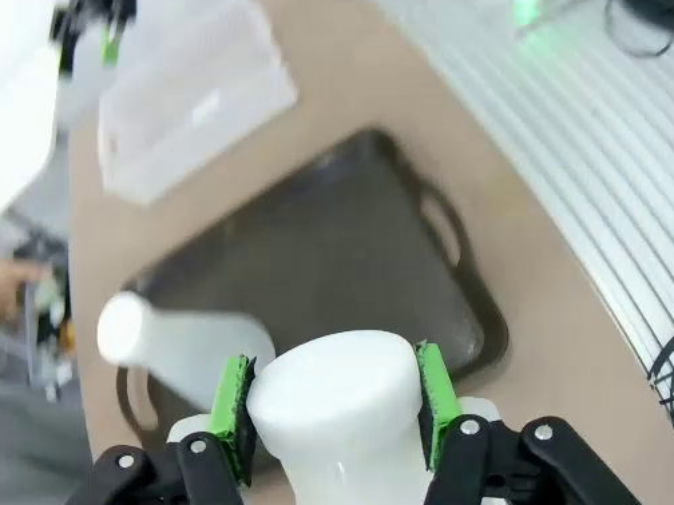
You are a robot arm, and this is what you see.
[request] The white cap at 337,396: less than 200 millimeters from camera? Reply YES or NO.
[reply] YES
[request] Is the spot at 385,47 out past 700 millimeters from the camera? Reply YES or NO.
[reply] NO
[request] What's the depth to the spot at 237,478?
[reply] about 114 millimeters
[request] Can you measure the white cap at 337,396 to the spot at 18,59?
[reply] about 1654 millimeters
